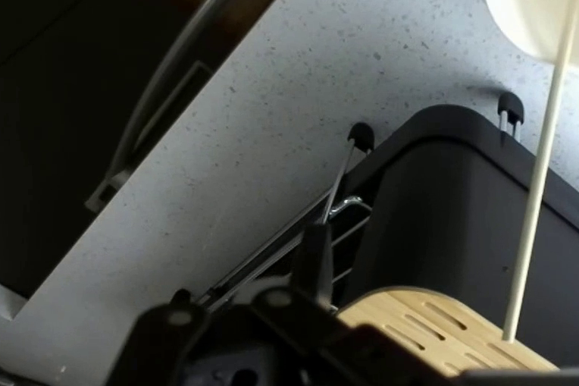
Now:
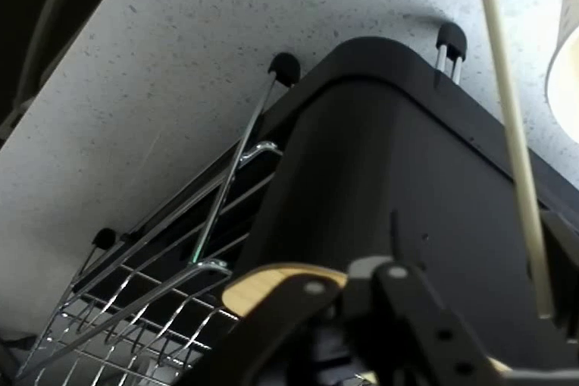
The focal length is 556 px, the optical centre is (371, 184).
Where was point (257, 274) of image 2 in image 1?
[368, 297]
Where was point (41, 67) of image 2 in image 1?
[134, 144]
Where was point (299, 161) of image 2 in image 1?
[392, 208]
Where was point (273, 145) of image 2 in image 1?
[359, 199]
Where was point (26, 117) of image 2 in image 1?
[125, 187]
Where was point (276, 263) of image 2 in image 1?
[386, 287]
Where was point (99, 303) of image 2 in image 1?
hidden
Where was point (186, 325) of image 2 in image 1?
hidden
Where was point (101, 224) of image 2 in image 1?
[178, 285]
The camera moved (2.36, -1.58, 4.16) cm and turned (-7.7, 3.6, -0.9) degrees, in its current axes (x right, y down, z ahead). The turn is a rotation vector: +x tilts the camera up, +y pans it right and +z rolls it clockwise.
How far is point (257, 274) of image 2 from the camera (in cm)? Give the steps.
In image 1: (368, 297)
Lens distortion: small
With the camera's turn undone = (368, 297) rotated by (7.7, -3.6, 0.9) degrees = (332, 221)
Shift in x = 332 - 257 = 75 px
Pixels from centre = 332 - 371 = -39 px
Depth = (focal length * move right - pixels from centre * move ahead) / shift = (556 * 2.36 - (-39) * 4.16) / 75 = (1312.16 - (-162.24)) / 75 = 1474.4 / 75 = 19.7 cm
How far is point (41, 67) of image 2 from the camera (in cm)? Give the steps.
In image 1: (134, 144)
Lens distortion: small
With the camera's turn undone = (134, 144) rotated by (7.7, -3.6, 0.9) degrees = (88, 61)
Shift in x = 88 - 41 = 47 px
Pixels from centre = 88 - 371 = -283 px
Depth = (focal length * move right - pixels from centre * move ahead) / shift = (556 * 2.36 - (-283) * 4.16) / 47 = (1312.16 - (-1177.28)) / 47 = 2489.44 / 47 = 53.0 cm
